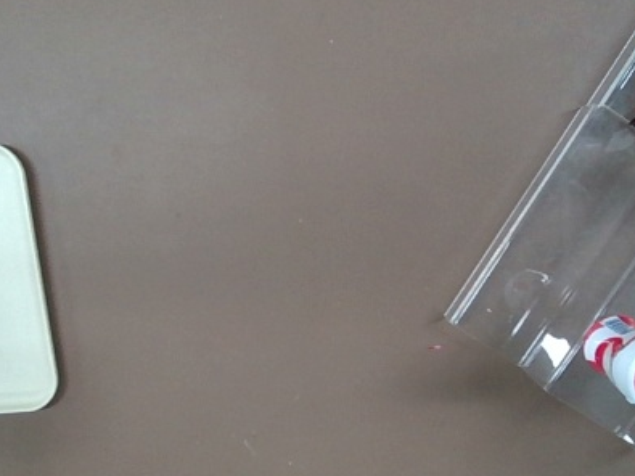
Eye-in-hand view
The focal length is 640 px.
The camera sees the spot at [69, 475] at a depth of 24.8 inches.
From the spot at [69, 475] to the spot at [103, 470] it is 1.4 inches.
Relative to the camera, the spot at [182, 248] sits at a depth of 23.5 inches.
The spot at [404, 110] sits 22.6 inches from the camera.
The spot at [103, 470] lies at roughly 24.6 inches from the camera.
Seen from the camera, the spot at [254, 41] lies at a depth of 22.6 inches.
